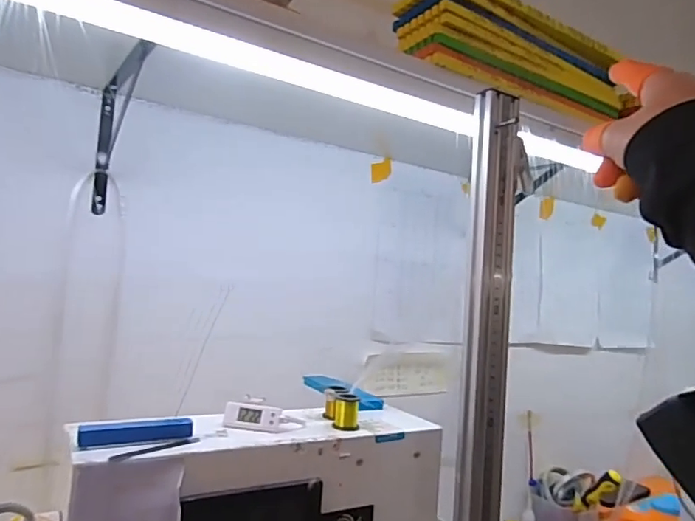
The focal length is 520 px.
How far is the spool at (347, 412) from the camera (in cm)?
51.6
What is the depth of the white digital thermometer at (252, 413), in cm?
48.2
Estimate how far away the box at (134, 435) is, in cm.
41.7
